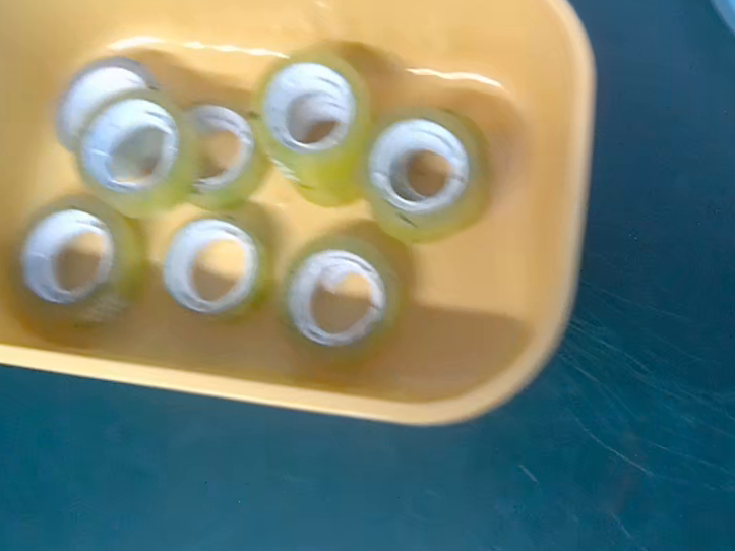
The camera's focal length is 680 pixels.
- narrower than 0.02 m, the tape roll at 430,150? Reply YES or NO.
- NO
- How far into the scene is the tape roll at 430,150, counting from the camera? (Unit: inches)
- approx. 11.4 in
